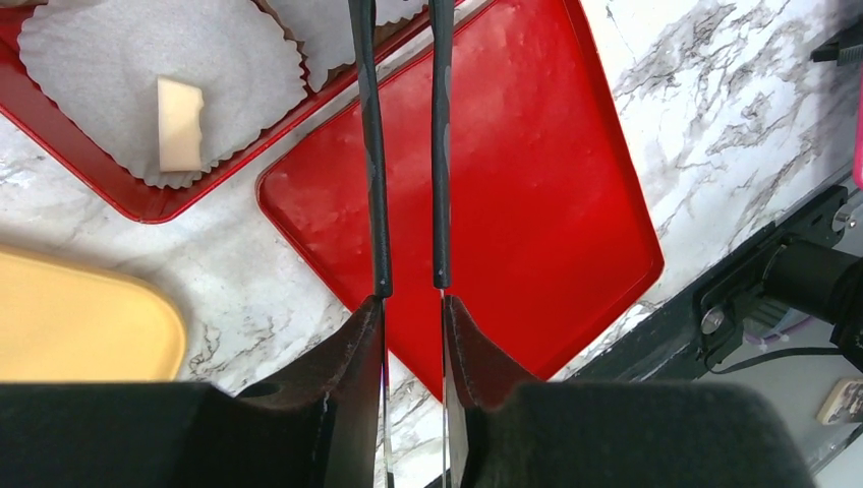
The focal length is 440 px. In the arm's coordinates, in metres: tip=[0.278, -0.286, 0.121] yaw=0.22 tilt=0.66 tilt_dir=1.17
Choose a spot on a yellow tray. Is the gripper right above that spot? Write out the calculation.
Yellow tray: at (91, 324)
Where the gripper would land: (341, 224)
Gap right in the picture ≈ -0.121 m
Gap up in the picture ≈ -0.036 m
Picture right, in the arm's axes = (cos(yaw), sin(yaw)) = (cos(0.22), sin(0.22)) = (0.976, 0.218)
Picture up, in the arm's axes = (-sin(yaw), cos(yaw)) = (-0.218, 0.976)
Move = gap right * picture right + gap up * picture up = -0.121 * (0.976, 0.218) + (-0.036) * (-0.218, 0.976) = (-0.110, -0.062) m
Target = tip + move = (0.278, -0.286) + (-0.110, -0.062) = (0.168, -0.348) m
Distance to move = sqrt((-0.110)^2 + (-0.062)^2) = 0.126 m
Lined up (within 0.02 m)? 0.126 >= 0.02, so no
